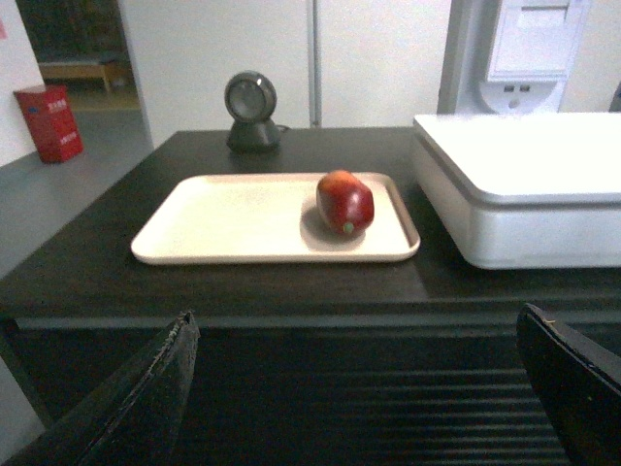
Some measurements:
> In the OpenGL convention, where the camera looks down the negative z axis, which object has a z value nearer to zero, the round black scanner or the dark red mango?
The dark red mango
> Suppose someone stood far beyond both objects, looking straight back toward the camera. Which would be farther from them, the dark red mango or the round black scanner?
The dark red mango
